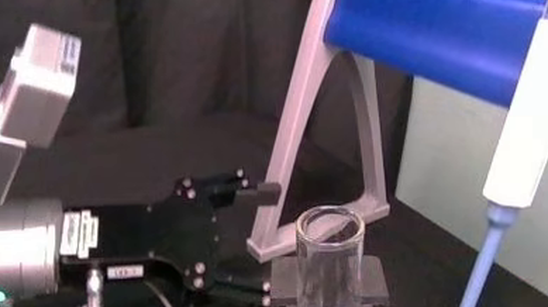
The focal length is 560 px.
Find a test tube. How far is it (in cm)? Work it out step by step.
Position in the image: (320, 295)
Edges: (297, 296), (361, 296)
Apparent size = 361 − 297 = 64 px
Actual size ≈ 1.6 cm
Distance from the camera = focal length × actual size ÷ apparent size = 560 × 1.6 ÷ 64 = 14.0 cm
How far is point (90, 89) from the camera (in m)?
0.759
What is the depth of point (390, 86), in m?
1.018
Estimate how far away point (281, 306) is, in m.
0.143
